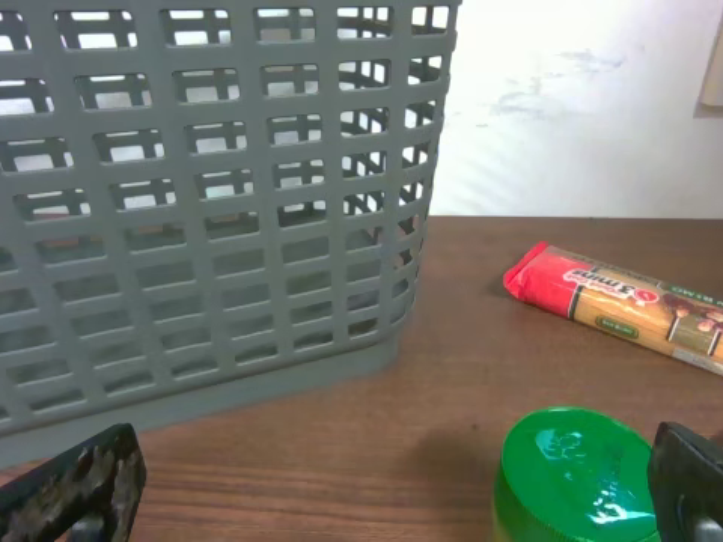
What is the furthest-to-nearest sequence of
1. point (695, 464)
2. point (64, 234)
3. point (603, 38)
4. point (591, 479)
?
point (603, 38), point (64, 234), point (591, 479), point (695, 464)

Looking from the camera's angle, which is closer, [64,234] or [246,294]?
[64,234]

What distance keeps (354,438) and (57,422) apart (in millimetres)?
172

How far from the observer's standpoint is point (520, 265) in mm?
445

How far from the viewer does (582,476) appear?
0.182m

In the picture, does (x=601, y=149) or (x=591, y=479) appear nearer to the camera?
(x=591, y=479)

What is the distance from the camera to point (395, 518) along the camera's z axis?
0.264 metres

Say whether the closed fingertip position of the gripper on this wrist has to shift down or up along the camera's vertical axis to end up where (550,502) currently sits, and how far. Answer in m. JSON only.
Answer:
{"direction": "down", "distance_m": 0.051}

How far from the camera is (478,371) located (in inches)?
14.26

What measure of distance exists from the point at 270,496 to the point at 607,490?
0.184 metres

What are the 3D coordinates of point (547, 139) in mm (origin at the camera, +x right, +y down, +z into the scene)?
(221, -156, 561)

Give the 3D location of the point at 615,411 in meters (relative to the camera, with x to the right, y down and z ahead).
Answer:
(0.173, 0.096, 0.320)

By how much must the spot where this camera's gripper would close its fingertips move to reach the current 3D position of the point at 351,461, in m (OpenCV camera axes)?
(-0.013, 0.081, 0.203)

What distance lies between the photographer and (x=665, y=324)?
0.358 m

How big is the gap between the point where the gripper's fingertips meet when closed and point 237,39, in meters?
0.179

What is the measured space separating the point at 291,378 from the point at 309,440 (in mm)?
44

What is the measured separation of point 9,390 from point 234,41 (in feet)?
0.703

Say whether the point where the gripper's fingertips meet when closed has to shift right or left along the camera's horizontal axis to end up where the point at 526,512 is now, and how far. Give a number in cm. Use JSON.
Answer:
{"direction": "right", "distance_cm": 5.3}

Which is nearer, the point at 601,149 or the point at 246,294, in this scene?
the point at 246,294

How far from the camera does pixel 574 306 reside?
401mm

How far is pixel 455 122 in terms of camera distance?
0.562 m

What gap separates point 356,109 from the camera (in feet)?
0.777

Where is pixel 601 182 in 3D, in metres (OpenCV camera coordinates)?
(0.297, -0.109, 0.581)

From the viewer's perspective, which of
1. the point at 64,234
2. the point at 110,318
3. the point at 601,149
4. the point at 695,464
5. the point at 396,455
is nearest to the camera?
the point at 695,464

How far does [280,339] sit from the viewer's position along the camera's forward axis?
31.1 centimetres

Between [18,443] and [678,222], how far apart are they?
68.0 cm

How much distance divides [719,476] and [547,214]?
0.583m
